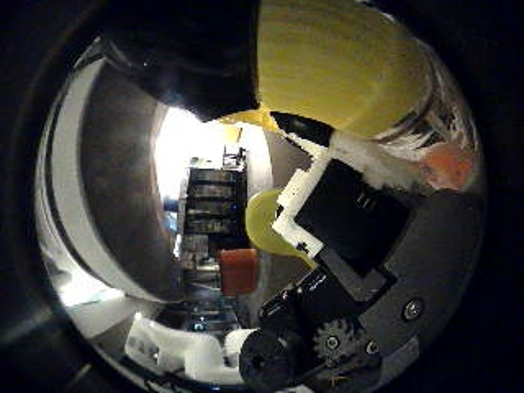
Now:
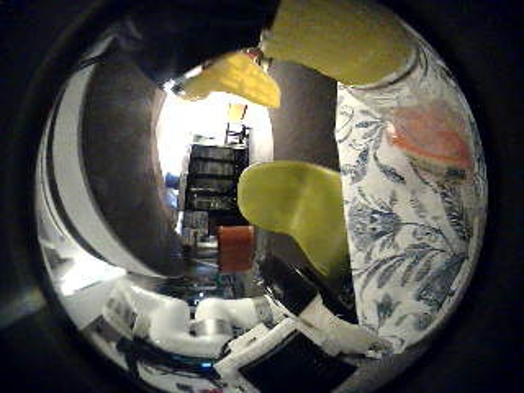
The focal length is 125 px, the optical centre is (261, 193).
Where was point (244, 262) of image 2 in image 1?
[248, 286]
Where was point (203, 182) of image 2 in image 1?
[202, 205]
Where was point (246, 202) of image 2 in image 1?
[255, 229]
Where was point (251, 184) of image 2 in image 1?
[259, 211]
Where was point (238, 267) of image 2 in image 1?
[241, 291]
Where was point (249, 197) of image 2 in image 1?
[258, 224]
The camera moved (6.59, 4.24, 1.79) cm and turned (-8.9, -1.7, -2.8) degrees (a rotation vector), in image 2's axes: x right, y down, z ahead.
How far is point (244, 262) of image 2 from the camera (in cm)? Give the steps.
Same point in image 1: (248, 286)
Lens distortion: too large to triangulate
Depth by eye ≈ 248.3 cm
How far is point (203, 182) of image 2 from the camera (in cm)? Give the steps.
Same point in image 1: (202, 205)
Lens distortion: small
With the camera's turn undone = (202, 205) rotated by (8.9, 1.7, 2.8) degrees = (207, 183)
Parallax in x = 207 − 203 = 4 px, too small to triangulate
Depth by eye ≈ 290.2 cm
